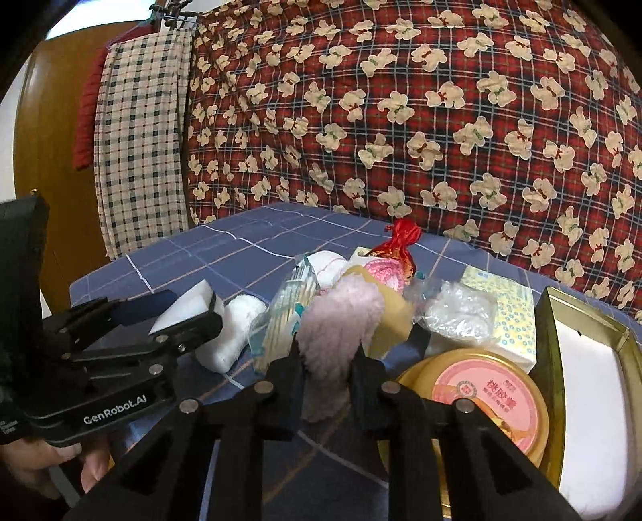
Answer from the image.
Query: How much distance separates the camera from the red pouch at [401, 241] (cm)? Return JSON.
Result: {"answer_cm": 27.4}
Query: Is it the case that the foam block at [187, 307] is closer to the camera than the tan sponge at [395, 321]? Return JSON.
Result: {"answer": true}
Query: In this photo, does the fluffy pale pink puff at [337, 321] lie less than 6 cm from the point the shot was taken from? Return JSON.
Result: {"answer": false}
